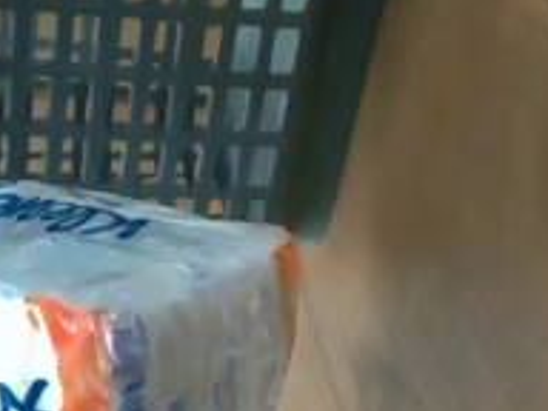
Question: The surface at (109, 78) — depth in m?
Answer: 0.515 m

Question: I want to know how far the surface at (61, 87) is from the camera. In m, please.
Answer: 0.508 m

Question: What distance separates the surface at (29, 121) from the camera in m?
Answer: 0.511 m

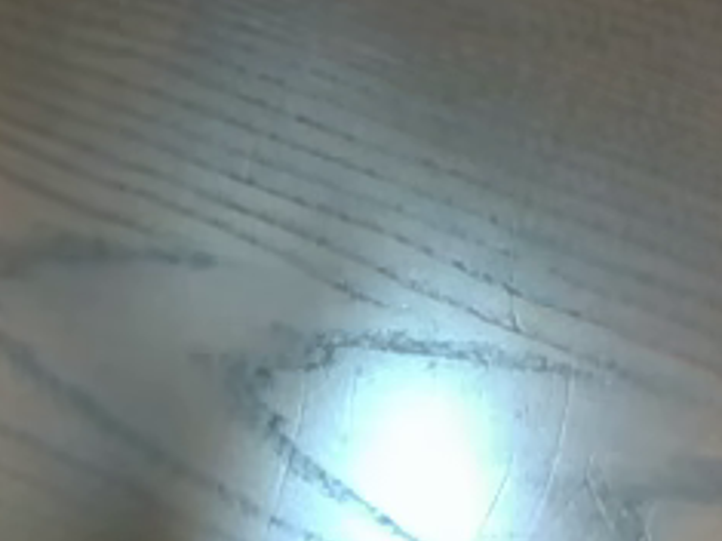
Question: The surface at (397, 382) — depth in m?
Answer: 0.287 m

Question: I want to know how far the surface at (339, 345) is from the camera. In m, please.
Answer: 0.286 m

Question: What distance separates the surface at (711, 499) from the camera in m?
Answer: 0.284 m

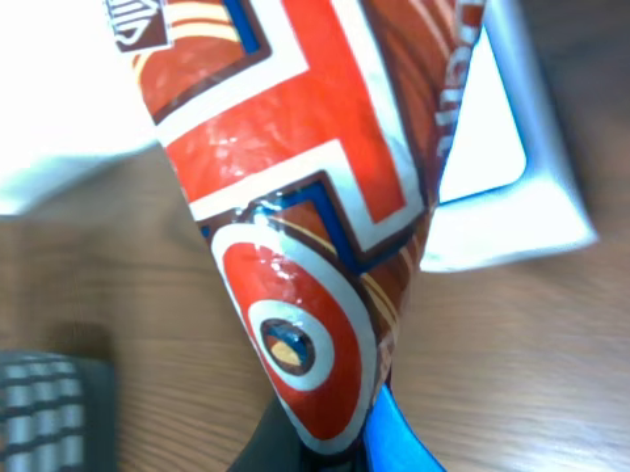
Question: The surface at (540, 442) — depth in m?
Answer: 0.214 m

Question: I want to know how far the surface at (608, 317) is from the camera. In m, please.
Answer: 0.199 m

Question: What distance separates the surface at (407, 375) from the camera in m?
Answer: 0.262 m

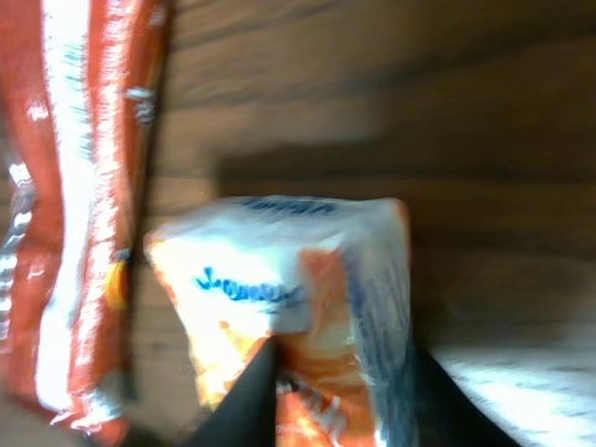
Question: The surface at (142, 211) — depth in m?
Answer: 0.122 m

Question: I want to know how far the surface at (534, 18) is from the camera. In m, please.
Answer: 0.063 m

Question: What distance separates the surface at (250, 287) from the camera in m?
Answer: 0.079 m

